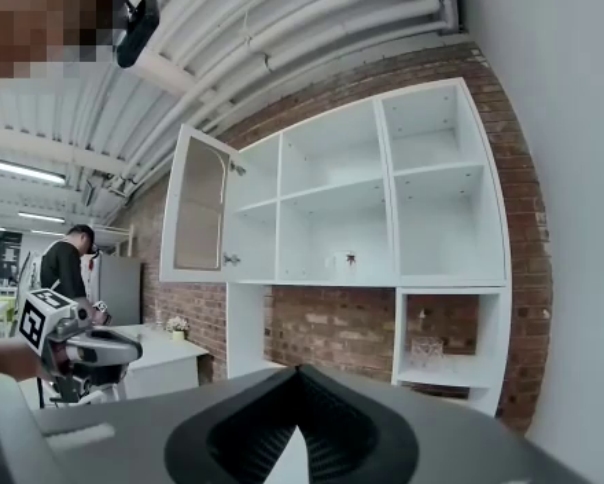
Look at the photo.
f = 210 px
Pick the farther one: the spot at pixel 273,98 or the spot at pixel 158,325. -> spot at pixel 158,325
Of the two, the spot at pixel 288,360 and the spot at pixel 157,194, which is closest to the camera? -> spot at pixel 288,360
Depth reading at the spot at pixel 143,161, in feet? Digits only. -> 8.1
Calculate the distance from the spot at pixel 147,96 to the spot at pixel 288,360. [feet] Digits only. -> 8.4
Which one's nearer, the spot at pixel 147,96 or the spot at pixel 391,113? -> spot at pixel 391,113
